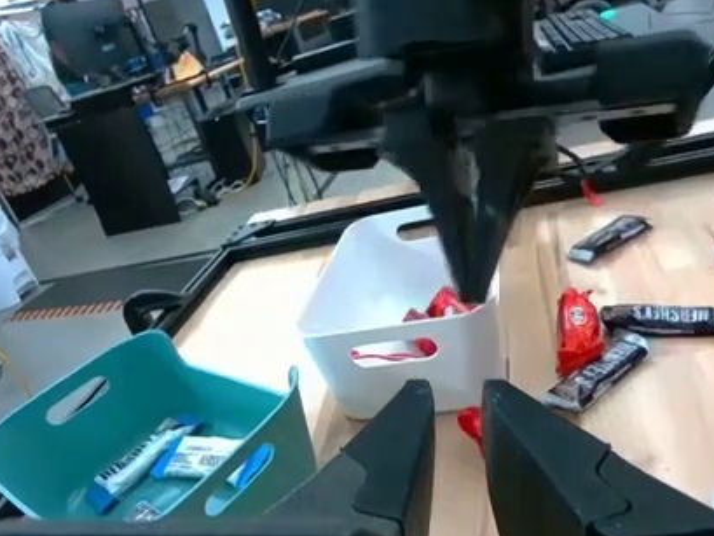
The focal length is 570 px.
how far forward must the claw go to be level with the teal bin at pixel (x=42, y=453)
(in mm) In the pointing direction, the distance still to close between the jaws and the teal bin at pixel (x=42, y=453) is 236 mm.
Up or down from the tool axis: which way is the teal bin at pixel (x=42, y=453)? In the gripper frame, the vertical direction toward the teal bin at pixel (x=42, y=453) is down.
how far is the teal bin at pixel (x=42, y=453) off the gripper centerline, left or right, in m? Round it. To be in line with the teal bin at pixel (x=42, y=453), the fingertips should slide 0.27 m left.
